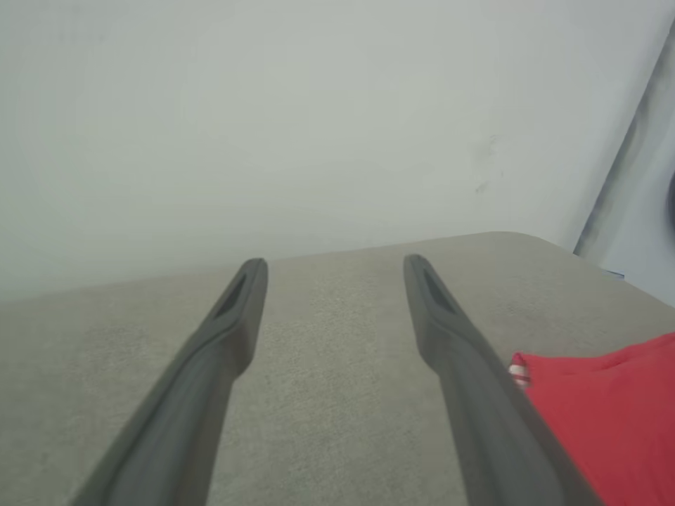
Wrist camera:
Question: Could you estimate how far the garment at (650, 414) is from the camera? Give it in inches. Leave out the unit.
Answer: 10.2

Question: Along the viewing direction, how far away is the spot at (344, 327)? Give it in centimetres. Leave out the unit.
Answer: 34.1

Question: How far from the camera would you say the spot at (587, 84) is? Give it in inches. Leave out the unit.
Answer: 30.7

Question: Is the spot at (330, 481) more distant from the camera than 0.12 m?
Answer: Yes.

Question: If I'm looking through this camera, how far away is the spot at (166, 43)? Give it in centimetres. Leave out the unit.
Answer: 44.8

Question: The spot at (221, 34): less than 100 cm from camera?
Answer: Yes.

